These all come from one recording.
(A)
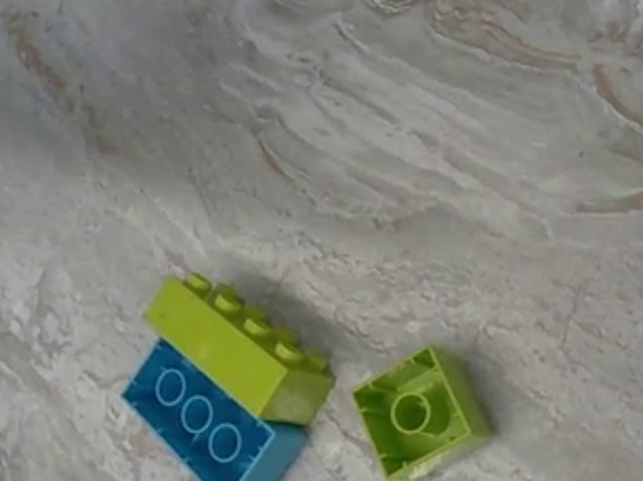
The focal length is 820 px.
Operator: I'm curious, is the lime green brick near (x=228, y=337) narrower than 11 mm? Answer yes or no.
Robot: No
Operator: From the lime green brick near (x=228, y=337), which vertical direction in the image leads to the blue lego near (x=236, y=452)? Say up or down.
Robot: down
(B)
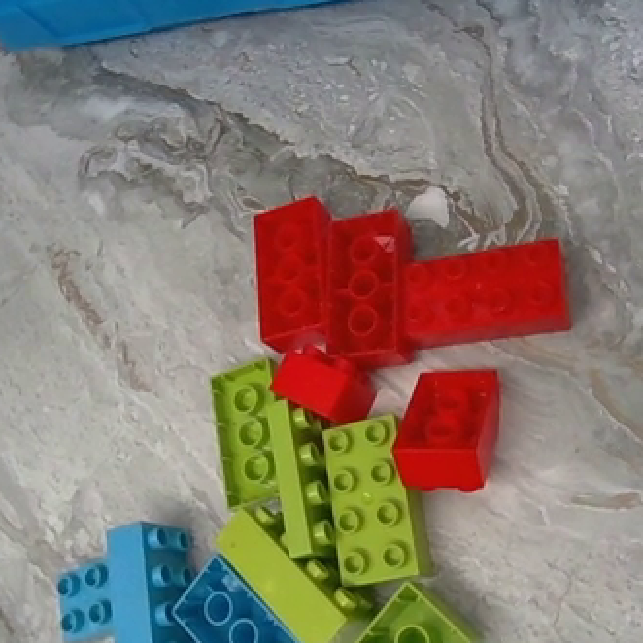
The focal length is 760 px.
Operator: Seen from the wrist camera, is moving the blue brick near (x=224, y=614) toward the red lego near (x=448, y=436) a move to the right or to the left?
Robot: right
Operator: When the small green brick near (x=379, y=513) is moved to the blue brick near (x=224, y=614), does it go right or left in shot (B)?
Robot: left
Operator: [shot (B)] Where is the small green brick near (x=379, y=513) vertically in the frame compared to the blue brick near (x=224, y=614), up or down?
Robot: up
